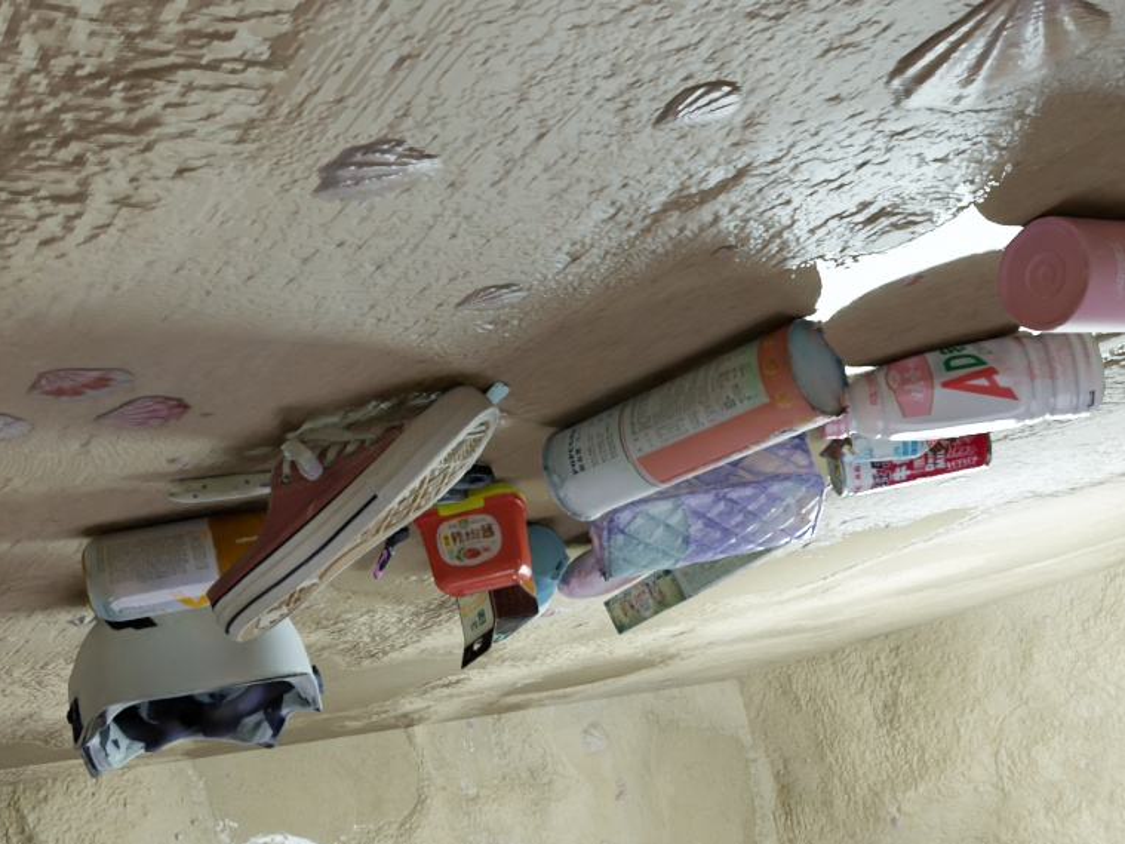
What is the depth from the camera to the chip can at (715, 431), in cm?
93.0
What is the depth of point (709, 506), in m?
1.114
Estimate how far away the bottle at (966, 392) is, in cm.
100.0
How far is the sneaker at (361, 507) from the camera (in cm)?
88.9
